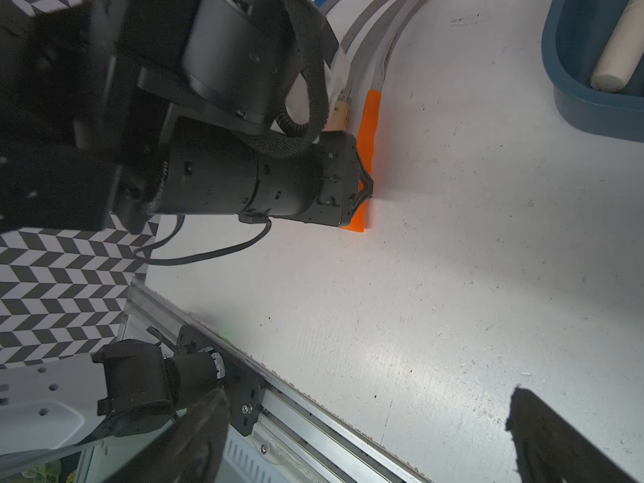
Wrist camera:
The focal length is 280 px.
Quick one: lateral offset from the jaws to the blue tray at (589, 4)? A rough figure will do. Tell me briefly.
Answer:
Maybe 0.19 metres right.
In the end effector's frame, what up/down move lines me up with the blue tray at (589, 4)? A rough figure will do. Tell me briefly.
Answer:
The gripper should go 0.14 metres up.
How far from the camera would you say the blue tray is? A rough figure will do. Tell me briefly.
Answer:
Roughly 0.23 metres.
